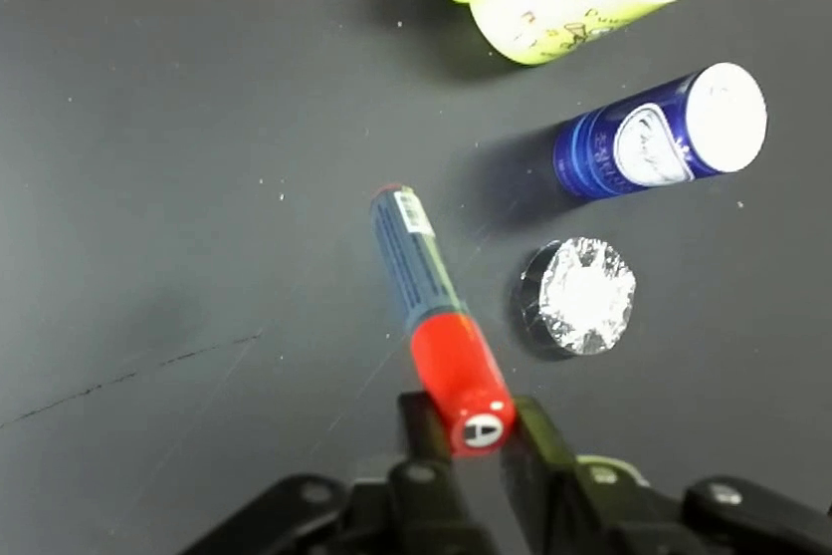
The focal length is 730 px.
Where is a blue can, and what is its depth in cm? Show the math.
Location: (672, 136)
Edge pixels: (643, 91), (677, 182)
Size in pixels = sqrt((677 - 643)^2 + (182 - 91)^2) = 97 px
Real size ≈ 5.1 cm
Depth = focal length * real size / size in pixels = 730 * 5.1 / 97 = 38.4 cm
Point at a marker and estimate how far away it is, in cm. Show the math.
Location: (455, 365)
Edge pixels: (407, 332), (463, 307)
Size in pixels = sqrt((463 - 407)^2 + (332 - 307)^2) = 61 px
Real size ≈ 1.5 cm
Depth = focal length * real size / size in pixels = 730 * 1.5 / 61 = 18.0 cm
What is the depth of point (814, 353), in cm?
55.6
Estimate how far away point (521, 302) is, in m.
0.447
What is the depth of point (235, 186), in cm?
37.5
